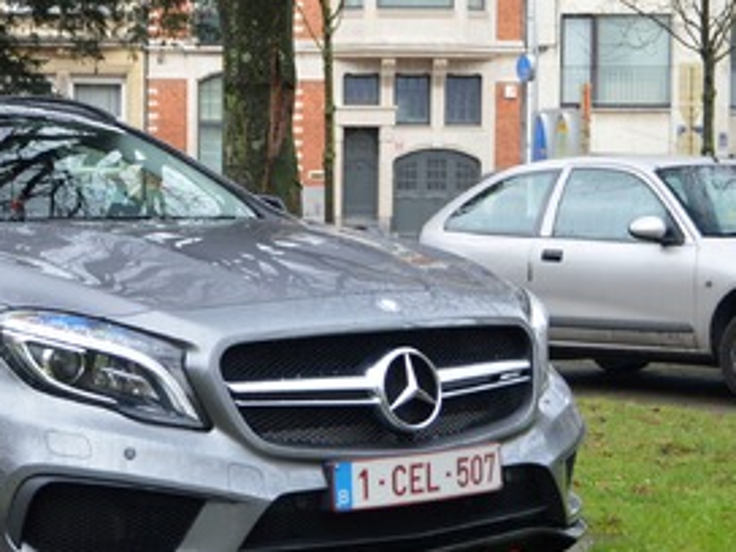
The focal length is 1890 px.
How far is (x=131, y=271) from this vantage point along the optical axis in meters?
5.26

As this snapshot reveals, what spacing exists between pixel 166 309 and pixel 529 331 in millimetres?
1252

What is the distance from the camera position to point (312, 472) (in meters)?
4.95

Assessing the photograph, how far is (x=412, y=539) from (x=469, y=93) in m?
51.5

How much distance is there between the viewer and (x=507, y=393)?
18.5ft

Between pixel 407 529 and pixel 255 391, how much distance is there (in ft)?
1.96

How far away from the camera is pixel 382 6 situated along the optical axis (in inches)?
2181

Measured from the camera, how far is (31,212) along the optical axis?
6075 millimetres

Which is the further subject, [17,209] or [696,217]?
[696,217]

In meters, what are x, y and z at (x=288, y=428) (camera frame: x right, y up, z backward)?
(-0.21, -0.40, -5.00)

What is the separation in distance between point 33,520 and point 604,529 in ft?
8.77

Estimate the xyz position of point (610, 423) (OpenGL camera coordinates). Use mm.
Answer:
(1299, -793, -10364)

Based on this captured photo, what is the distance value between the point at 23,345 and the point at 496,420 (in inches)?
56.8

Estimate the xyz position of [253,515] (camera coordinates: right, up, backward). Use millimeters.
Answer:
(-294, -611, -4844)

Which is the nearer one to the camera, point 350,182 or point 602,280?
point 602,280

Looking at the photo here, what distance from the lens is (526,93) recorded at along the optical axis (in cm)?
5437

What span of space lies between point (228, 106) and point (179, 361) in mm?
7464

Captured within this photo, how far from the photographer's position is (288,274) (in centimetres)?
541

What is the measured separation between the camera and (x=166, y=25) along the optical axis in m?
26.8

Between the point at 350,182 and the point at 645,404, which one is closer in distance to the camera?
the point at 645,404

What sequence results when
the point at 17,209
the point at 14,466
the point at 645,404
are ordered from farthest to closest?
the point at 645,404
the point at 17,209
the point at 14,466

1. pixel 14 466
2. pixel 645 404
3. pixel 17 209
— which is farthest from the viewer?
pixel 645 404

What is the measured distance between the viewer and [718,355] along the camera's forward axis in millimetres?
12294
